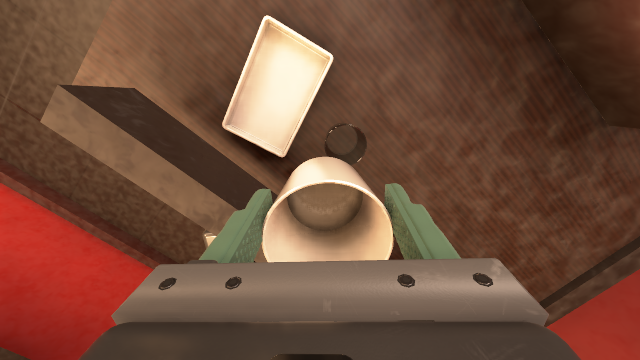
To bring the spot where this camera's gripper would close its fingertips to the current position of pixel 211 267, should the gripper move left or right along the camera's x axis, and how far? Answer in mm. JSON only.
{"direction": "left", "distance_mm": 41}

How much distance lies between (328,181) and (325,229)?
0.097 m

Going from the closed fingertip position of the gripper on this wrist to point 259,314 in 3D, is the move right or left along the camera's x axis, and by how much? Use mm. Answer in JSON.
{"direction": "left", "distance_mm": 21}

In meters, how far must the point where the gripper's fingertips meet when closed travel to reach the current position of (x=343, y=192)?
0.041

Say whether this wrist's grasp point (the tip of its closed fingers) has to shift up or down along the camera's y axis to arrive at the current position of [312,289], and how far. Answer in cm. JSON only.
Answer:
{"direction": "down", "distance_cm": 1.8}

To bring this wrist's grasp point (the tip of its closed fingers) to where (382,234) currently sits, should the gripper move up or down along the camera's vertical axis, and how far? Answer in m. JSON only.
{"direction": "down", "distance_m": 0.023}

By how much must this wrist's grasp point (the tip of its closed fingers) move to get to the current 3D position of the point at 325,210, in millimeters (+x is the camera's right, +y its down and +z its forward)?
(0, 14, 43)

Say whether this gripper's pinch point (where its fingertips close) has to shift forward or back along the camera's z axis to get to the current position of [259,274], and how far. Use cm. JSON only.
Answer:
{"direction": "back", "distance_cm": 9.2}

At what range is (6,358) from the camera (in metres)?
0.928

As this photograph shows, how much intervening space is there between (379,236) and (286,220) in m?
0.075

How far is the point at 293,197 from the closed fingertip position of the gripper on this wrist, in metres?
0.048

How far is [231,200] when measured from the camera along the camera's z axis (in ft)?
1.172

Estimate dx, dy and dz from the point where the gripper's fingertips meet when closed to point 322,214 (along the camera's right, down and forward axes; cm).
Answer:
(-0.3, 1.8, 4.5)

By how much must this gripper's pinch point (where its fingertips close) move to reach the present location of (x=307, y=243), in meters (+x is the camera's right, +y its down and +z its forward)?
(-0.016, 0.039, 0.029)

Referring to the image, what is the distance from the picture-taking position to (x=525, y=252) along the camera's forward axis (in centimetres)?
61.6

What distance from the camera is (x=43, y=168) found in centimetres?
160.3

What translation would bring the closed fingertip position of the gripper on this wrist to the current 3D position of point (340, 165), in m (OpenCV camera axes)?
(0.010, -0.024, 0.007)

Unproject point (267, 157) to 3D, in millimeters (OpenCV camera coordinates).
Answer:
(-117, -50, 518)

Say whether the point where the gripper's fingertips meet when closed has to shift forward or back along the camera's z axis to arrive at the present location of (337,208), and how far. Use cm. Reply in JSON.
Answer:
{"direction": "forward", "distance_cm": 4.3}

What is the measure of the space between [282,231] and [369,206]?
0.070m
